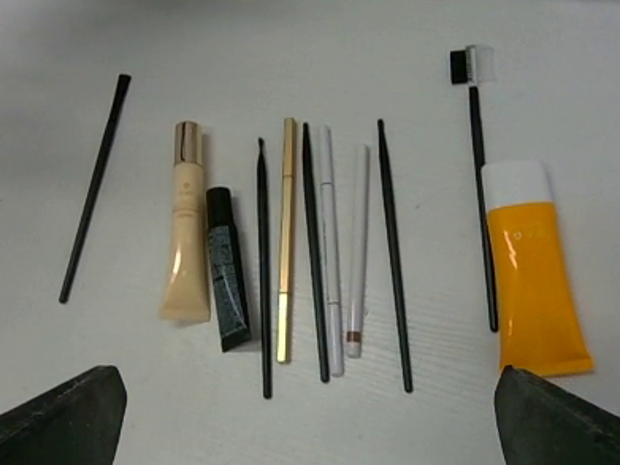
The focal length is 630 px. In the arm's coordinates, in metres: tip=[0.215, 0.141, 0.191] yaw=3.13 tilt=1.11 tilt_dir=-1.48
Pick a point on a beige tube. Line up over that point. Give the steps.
Beige tube: at (186, 302)
Where the gripper would land: (390, 418)
Error right in the image ≈ -0.116 m
Error up in the image ≈ 0.069 m
Image right, in the arm's axes = (cos(yaw), sin(yaw)) = (cos(3.13), sin(3.13)) = (-1.000, 0.012)
Image up, in the arm's axes = (-sin(yaw), cos(yaw)) = (-0.012, -1.000)
Move = error right × image right + error up × image up = -0.116 × (-1.000, 0.012) + 0.069 × (-0.012, -1.000) = (0.115, -0.070) m
New position = tip + move = (0.215, 0.141) + (0.115, -0.070) = (0.330, 0.071) m
Length of the move = √(0.115² + (-0.070)²) = 0.135 m
Already lined up (within 0.02 m)? 0.135 ≥ 0.02, so no
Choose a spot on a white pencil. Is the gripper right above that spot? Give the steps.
White pencil: at (359, 272)
Where the gripper would land: (390, 418)
Error right in the image ≈ -0.014 m
Error up in the image ≈ 0.082 m
Image right, in the arm's axes = (cos(yaw), sin(yaw)) = (cos(3.13), sin(3.13)) = (-1.000, 0.012)
Image up, in the arm's axes = (-sin(yaw), cos(yaw)) = (-0.012, -1.000)
Move = error right × image right + error up × image up = -0.014 × (-1.000, 0.012) + 0.082 × (-0.012, -1.000) = (0.013, -0.082) m
New position = tip + move = (0.215, 0.141) + (0.013, -0.082) = (0.228, 0.059) m
Length of the move = √(0.013² + (-0.082)²) = 0.083 m
Lined up (within 0.02 m)? 0.083 ≥ 0.02, so no
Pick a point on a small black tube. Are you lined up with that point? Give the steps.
Small black tube: at (224, 246)
Where the gripper would land: (390, 418)
Error right in the image ≈ -0.090 m
Error up in the image ≈ 0.098 m
Image right, in the arm's axes = (cos(yaw), sin(yaw)) = (cos(3.13), sin(3.13)) = (-1.000, 0.012)
Image up, in the arm's axes = (-sin(yaw), cos(yaw)) = (-0.012, -1.000)
Move = error right × image right + error up × image up = -0.090 × (-1.000, 0.012) + 0.098 × (-0.012, -1.000) = (0.089, -0.099) m
New position = tip + move = (0.215, 0.141) + (0.089, -0.099) = (0.304, 0.042) m
Length of the move = √(0.089² + (-0.099)²) = 0.133 m
Lined up (within 0.02 m)? 0.133 ≥ 0.02, so no
